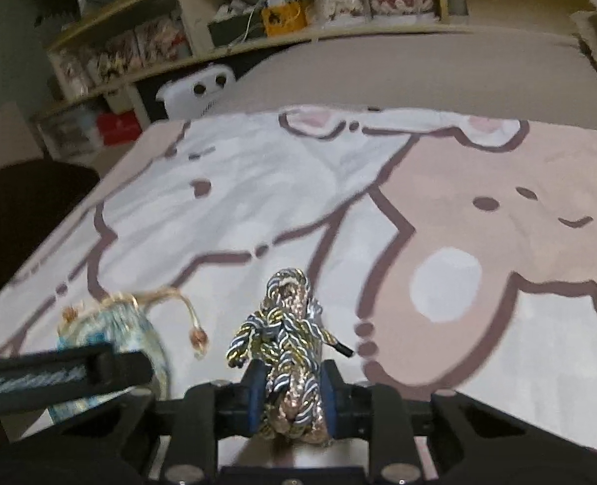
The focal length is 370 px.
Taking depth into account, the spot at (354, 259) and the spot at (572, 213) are 0.193 m apart.
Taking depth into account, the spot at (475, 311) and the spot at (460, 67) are 0.526 m apart.
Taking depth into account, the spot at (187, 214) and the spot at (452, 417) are 0.304 m apart.
